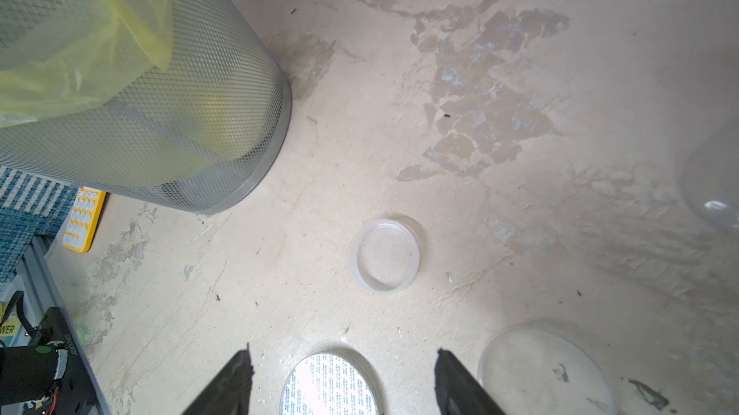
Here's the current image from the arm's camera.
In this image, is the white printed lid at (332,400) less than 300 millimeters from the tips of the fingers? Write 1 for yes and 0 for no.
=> 1
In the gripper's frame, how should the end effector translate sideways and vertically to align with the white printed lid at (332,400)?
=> left by 10 millimeters and down by 128 millimeters
